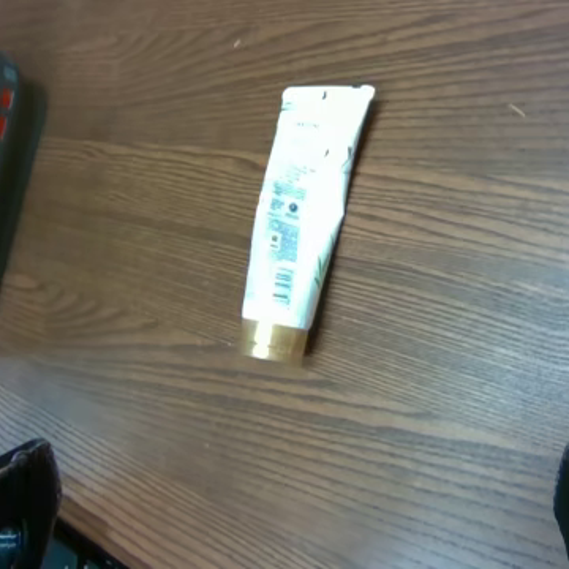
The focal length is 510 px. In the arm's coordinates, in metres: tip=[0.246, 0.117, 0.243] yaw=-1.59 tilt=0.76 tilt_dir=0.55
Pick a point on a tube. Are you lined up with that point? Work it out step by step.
Tube: pixel (304, 190)
Spot straight below the gripper: (492, 407)
Gap right in the picture ≈ -0.117 m
Gap up in the picture ≈ 0.150 m
Picture right, in the arm's axes = (cos(yaw), sin(yaw)) = (cos(-1.59), sin(-1.59)) = (-0.019, -1.000)
Picture up, in the arm's axes = (-sin(yaw), cos(yaw)) = (1.000, -0.019)
Move = gap right × picture right + gap up × picture up = -0.117 × (-0.019, -1.000) + 0.150 × (1.000, -0.019) = (0.152, 0.114) m
Goal = tip + move = (0.246, 0.117) + (0.152, 0.114) = (0.398, 0.231) m
Distance to move = √(0.152² + 0.114²) = 0.190 m
Lined up (within 0.02 m)? 0.190 ≥ 0.02, so no
